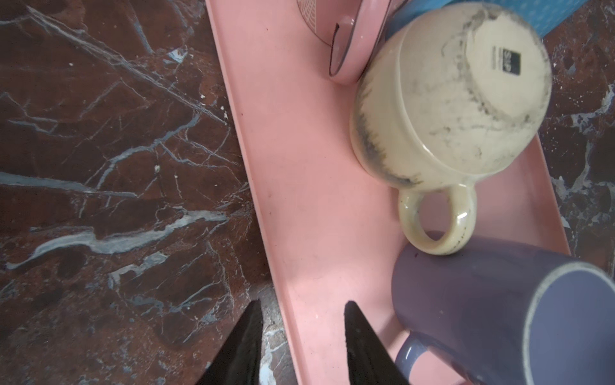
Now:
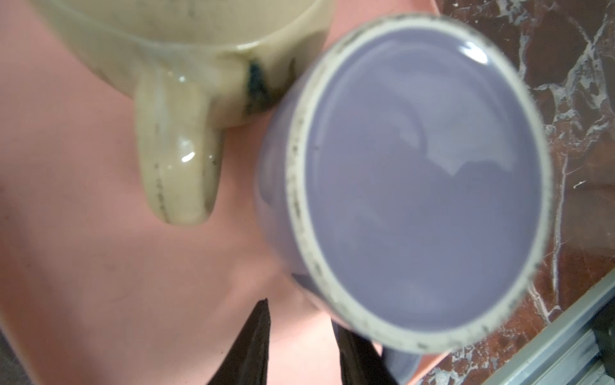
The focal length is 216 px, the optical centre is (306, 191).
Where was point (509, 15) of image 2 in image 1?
[580, 126]
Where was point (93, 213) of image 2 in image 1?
[312, 220]
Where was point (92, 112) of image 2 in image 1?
[321, 158]
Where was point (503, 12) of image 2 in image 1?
[575, 124]
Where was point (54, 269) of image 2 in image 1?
[287, 251]
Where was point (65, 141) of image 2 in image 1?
[305, 173]
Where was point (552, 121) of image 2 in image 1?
[607, 211]
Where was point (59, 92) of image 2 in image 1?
[306, 143]
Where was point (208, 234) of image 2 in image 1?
[371, 248]
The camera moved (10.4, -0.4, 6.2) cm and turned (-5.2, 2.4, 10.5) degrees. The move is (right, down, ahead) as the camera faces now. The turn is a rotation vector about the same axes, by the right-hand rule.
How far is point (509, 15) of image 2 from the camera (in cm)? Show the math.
In image 1: (580, 126)
Lens distortion: small, but non-square pixels can throw off triangulation
Depth ≈ 18.1 cm
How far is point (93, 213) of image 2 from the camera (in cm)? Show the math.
In image 1: (312, 220)
Lens distortion: small
Corrected for the turn = (312, 220) rotated by (5.2, -2.4, -10.5) degrees = (306, 200)
Shift in x = 306 − 93 = 213 px
Pixels from centre = 306 − 306 = 0 px
Depth = (focal length × move right − pixels from centre × move ahead) ÷ shift = (216 × 10.4 − 0 × 6.2) ÷ 213 = (2246.4 − 0) ÷ 213 = 2246.4 ÷ 213 = 10.5 cm
